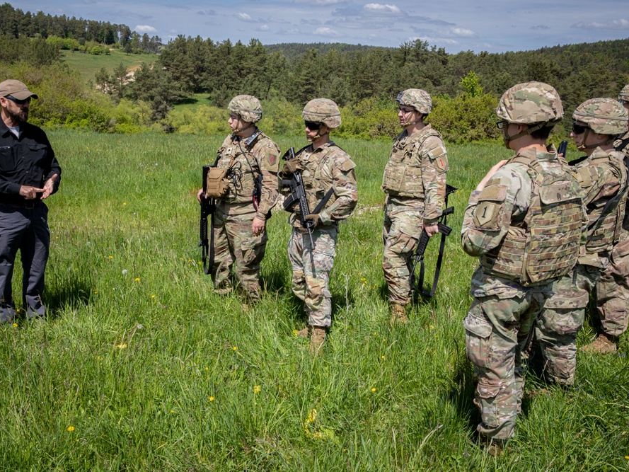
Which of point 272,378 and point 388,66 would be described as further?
point 388,66

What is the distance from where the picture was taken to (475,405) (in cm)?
323

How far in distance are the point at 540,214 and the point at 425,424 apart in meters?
1.56

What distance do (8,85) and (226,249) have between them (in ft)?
8.03

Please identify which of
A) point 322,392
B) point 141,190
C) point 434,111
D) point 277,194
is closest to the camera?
point 322,392

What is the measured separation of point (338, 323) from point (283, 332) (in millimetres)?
561

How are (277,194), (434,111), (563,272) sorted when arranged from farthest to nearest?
(434,111), (277,194), (563,272)

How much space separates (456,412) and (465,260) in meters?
3.63

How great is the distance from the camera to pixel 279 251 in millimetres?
6186

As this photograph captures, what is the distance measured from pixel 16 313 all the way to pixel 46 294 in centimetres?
54

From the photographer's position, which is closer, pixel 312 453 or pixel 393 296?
pixel 312 453

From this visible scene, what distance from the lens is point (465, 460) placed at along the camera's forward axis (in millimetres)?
2795

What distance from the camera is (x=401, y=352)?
3830 millimetres

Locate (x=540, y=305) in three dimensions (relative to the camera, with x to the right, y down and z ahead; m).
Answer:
(1.35, 0.42, 2.78)

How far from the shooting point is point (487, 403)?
9.26 ft

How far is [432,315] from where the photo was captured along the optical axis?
4.52 m

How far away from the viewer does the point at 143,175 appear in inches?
406

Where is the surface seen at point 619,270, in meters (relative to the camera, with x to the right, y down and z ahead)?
(2.84, 0.32, 4.35)

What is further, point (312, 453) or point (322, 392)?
point (322, 392)

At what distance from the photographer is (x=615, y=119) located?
366 cm

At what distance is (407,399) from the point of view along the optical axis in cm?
344

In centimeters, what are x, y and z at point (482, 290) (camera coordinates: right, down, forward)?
(99, 32, 274)

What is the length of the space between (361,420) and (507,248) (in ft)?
5.00
